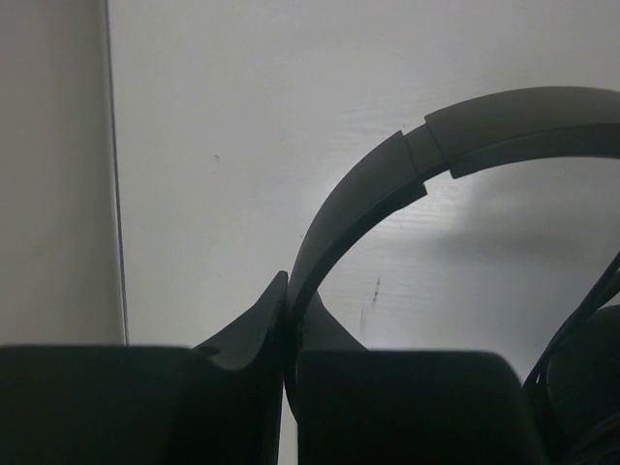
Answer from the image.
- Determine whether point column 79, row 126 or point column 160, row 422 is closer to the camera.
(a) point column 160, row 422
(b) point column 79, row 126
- (a) point column 160, row 422
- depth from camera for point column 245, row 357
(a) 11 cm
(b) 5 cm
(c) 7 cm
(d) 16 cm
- (c) 7 cm
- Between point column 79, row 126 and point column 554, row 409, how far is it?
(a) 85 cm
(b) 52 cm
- (b) 52 cm
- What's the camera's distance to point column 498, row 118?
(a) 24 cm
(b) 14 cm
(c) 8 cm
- (c) 8 cm
